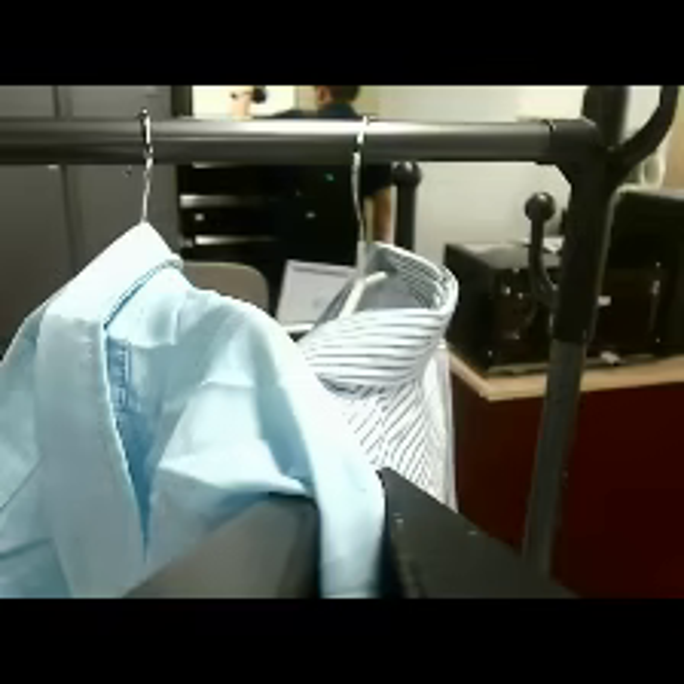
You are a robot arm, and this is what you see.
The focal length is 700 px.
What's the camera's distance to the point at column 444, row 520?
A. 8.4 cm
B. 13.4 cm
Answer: B
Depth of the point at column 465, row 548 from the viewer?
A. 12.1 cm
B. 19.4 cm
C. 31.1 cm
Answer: A
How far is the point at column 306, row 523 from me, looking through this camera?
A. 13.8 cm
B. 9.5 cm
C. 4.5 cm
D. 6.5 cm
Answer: A
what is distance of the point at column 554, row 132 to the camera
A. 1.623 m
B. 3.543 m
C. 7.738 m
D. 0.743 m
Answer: D
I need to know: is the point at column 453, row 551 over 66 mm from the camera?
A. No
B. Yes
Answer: B
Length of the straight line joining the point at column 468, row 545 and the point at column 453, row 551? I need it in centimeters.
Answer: 0.4 cm
